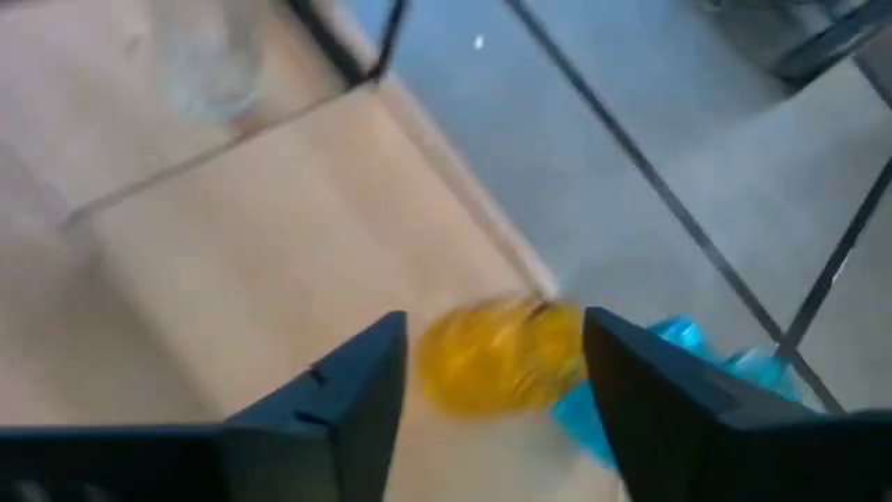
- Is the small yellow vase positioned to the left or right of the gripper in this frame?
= right
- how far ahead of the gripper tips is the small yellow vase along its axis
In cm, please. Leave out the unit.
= 8
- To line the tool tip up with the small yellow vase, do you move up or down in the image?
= down
